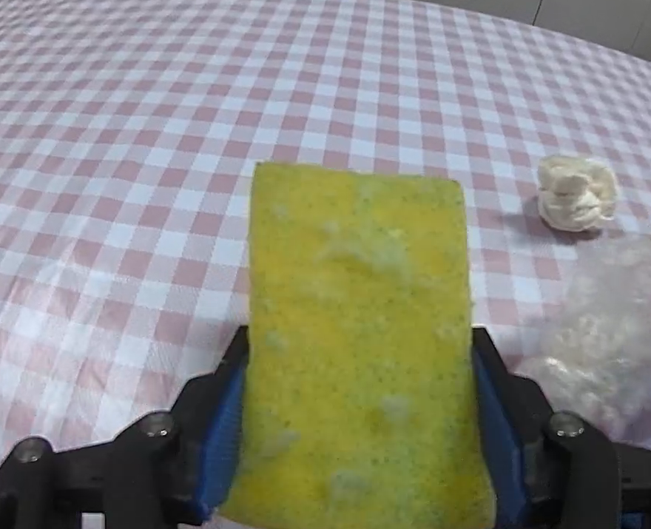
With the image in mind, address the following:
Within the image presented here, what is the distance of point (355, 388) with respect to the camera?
10.1cm

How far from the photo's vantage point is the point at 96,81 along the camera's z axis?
0.943 ft

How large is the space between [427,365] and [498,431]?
0.082 feet

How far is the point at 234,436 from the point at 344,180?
0.07 metres

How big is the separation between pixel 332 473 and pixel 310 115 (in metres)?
0.23

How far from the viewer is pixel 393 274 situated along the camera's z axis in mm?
111

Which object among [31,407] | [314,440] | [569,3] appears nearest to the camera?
[314,440]

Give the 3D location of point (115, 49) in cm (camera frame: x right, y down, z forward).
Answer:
(-18.0, -17.4, 31.8)

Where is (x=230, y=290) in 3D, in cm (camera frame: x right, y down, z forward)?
(-4.2, 1.2, 19.7)

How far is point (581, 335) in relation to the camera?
0.437 feet

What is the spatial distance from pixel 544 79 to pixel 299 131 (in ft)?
0.74

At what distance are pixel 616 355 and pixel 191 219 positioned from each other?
196 millimetres

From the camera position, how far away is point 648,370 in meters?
0.13

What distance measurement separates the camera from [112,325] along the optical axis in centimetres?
18.1

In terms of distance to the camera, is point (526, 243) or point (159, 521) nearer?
point (159, 521)

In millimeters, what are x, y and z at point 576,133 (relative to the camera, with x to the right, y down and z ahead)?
(185, -94, 287)

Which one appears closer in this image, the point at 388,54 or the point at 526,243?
the point at 526,243

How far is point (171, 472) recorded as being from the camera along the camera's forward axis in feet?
0.23

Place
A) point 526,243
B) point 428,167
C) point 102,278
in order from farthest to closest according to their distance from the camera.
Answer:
point 428,167 > point 526,243 > point 102,278

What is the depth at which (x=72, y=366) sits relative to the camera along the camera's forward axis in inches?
6.61

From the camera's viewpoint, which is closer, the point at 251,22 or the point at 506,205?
the point at 506,205

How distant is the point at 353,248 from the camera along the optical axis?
11.3cm

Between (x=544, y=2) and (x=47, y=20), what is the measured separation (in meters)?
1.52
